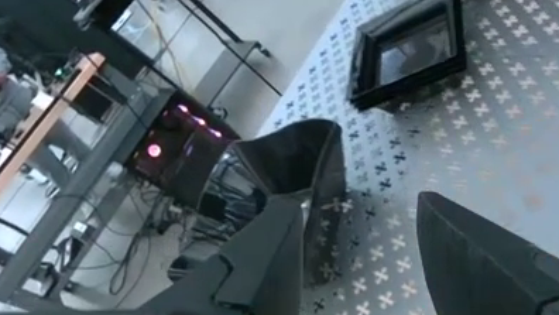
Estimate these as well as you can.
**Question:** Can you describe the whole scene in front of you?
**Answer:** I see a light surface covered in a pattern of small cross-like marks, with a black rectangular frame-like object and a dark, open, curved object on it. My dark gripper fingers reach in from the bottom. Behind the surface is a cluttered work area with cables, equipment and glowing pinkish lights.

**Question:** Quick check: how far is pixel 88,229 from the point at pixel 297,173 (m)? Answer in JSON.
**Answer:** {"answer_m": 2.66}

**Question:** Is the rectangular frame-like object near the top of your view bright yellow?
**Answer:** No, it's black.

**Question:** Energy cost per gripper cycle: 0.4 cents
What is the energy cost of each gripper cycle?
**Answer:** 0.4 cents

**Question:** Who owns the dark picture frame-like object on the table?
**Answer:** I can't tell from the photo who owns it.

